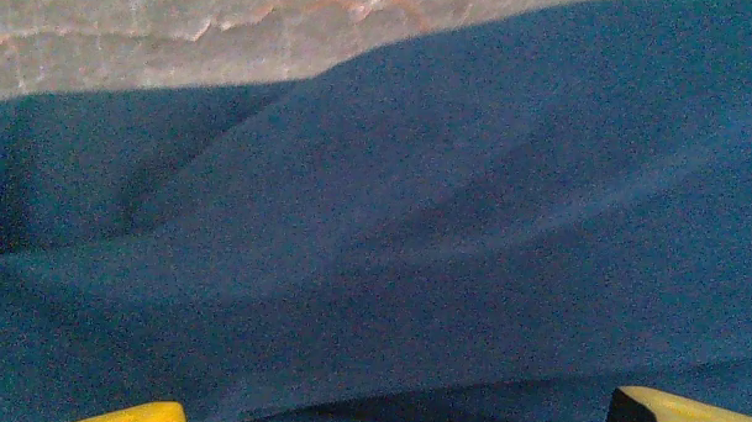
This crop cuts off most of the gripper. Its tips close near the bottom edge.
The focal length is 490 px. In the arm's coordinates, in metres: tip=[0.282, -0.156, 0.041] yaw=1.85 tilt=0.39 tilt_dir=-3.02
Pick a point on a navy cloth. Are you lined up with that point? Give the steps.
Navy cloth: at (393, 269)
Spot straight below the gripper: (390, 374)
Error right in the picture ≈ 0.001 m
Error up in the picture ≈ 0.025 m
Picture right, in the arm's axes = (cos(yaw), sin(yaw)) = (cos(1.85), sin(1.85)) = (-0.276, 0.961)
Picture up, in the arm's axes = (-sin(yaw), cos(yaw)) = (-0.961, -0.276)
Move = error right × picture right + error up × picture up = 0.001 × (-0.276, 0.961) + 0.025 × (-0.961, -0.276) = (-0.024, -0.006) m
New position = tip + move = (0.282, -0.156) + (-0.024, -0.006) = (0.258, -0.162) m
Length of the move = √((-0.024)² + (-0.006)²) = 0.025 m
Lined up (within 0.02 m)? 0.025 ≥ 0.02, so no
